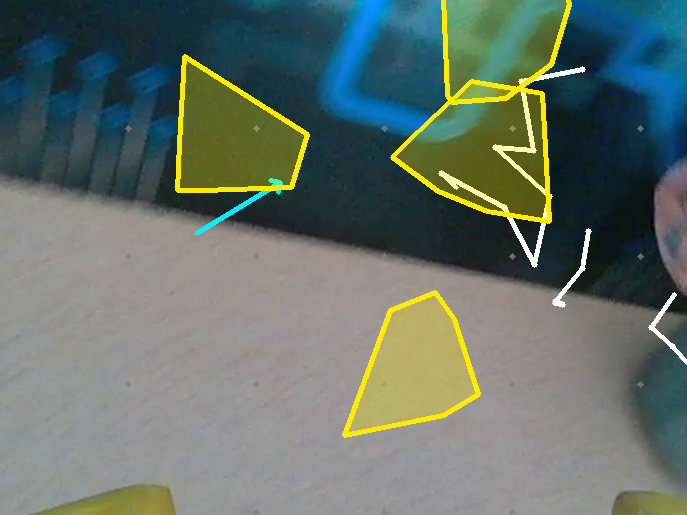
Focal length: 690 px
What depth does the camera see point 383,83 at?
Approx. 54.8 cm.

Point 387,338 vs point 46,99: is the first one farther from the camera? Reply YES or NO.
YES.

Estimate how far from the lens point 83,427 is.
Approx. 44.5 cm.

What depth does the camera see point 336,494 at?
Approx. 47.8 cm.

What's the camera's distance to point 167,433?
Approx. 46.3 cm.

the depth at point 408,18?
Approx. 51.2 cm.

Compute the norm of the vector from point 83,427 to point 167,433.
Approx. 5.3 cm.

